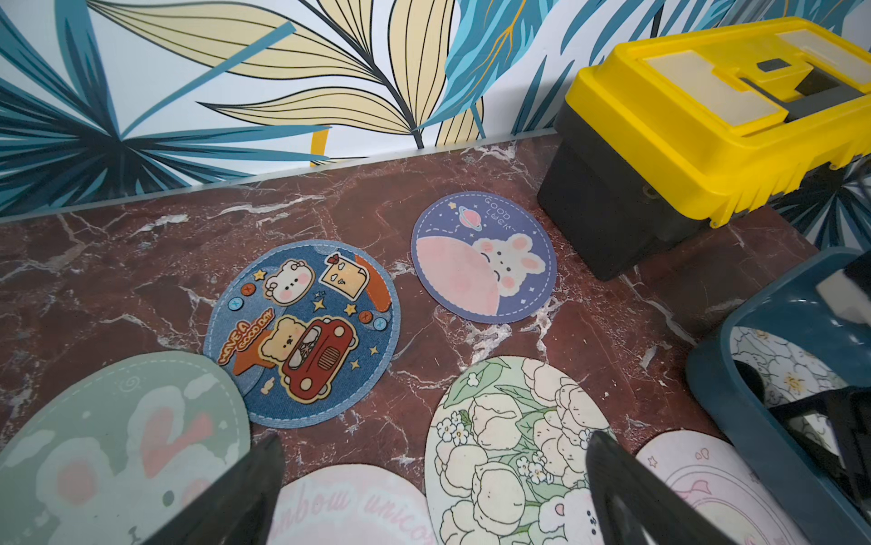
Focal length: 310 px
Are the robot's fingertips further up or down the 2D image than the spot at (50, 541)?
up
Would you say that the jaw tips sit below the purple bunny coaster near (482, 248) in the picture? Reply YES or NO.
YES
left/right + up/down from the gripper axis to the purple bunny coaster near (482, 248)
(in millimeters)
59 millimeters right, 57 millimeters down
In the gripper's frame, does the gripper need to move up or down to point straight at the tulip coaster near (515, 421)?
down
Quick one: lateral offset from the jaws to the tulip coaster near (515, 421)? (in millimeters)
74 millimeters right
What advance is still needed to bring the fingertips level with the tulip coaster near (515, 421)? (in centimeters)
~12.8 centimeters
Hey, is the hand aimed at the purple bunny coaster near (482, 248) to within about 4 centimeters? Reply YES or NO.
NO
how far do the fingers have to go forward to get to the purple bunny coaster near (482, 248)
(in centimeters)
~28.0 centimeters
